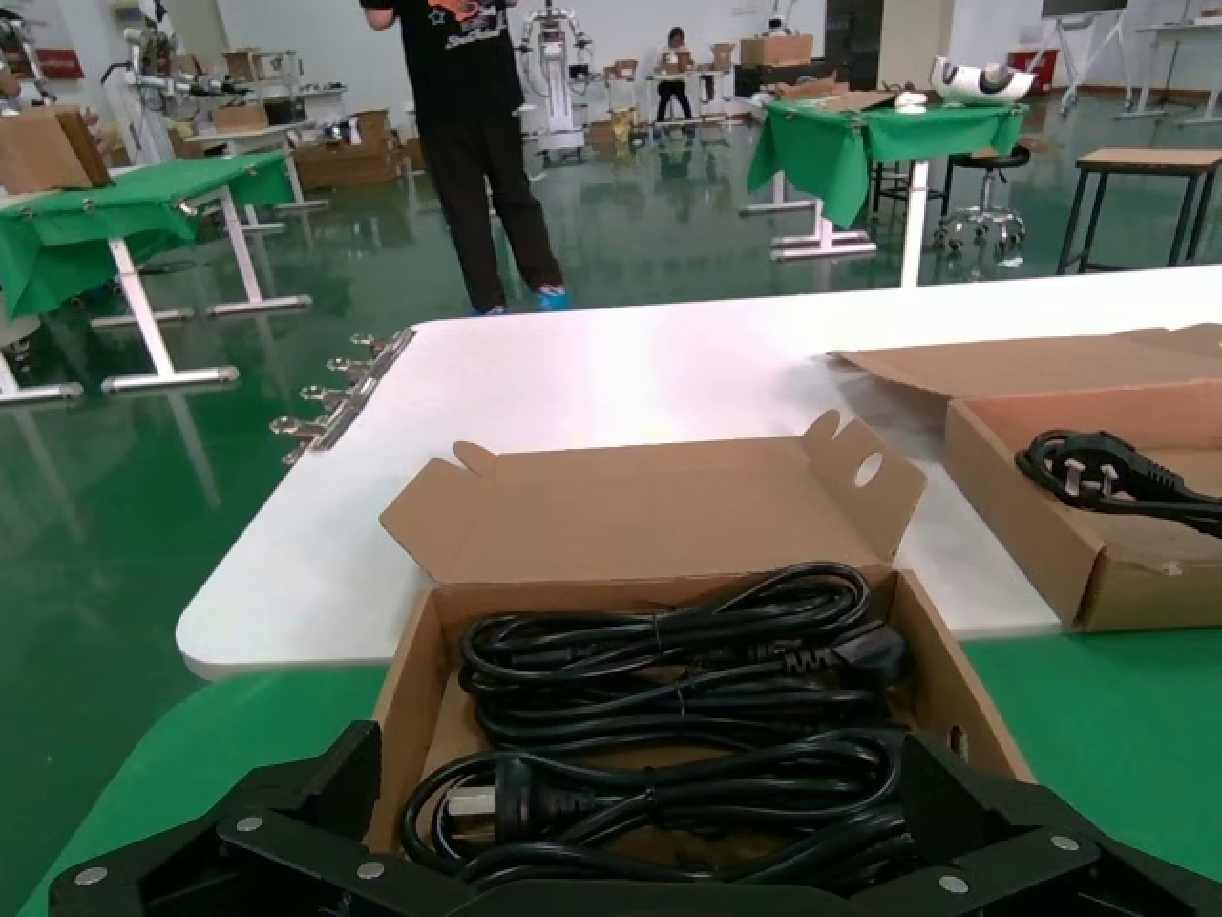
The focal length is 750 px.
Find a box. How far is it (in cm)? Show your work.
Position in the image: (778, 48)
Opposite edges: (741, 50), (814, 50)
Size in the image = 814 - 741 = 73 px
True size ≈ 42.3 cm
Distance = focal length * true size / size in the image = 750 * 42.3 / 73 = 434.6 cm
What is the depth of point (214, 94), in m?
5.10
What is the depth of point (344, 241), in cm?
472.5
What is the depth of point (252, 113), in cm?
507.8
